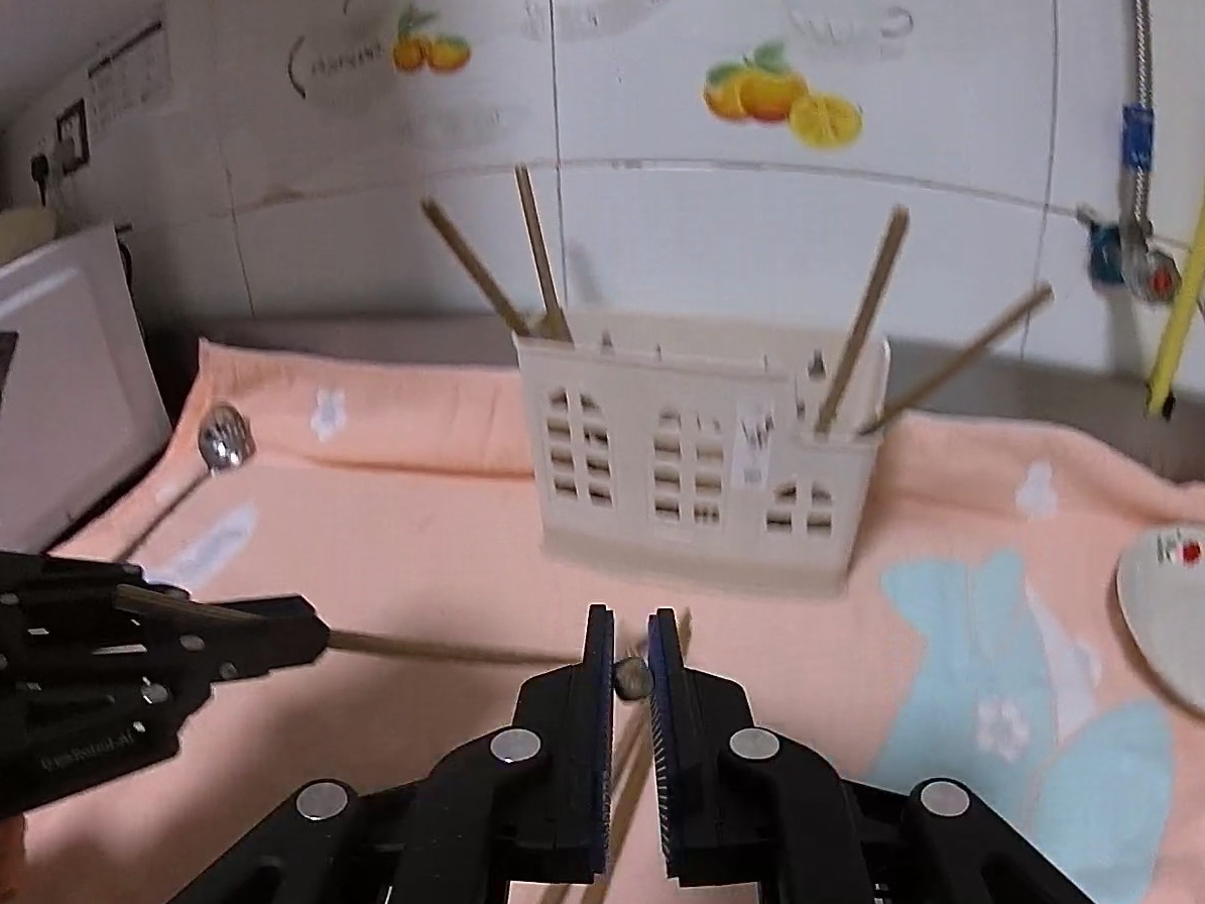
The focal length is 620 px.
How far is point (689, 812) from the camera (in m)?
0.07
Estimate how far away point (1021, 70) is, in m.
0.27
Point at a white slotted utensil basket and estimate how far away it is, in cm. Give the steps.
Position in the image: (683, 460)
Opposite edges: (530, 436), (873, 468)
Span in the image = √((873 − 530)² + (468 − 436)²) = 344 px
Actual span ≈ 18.5 cm
Depth = focal length × actual span ÷ span in the image = 620 × 18.5 ÷ 344 = 33.3 cm
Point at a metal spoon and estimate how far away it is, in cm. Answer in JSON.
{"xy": [223, 433], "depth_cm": 48.9}
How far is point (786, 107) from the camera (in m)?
0.33
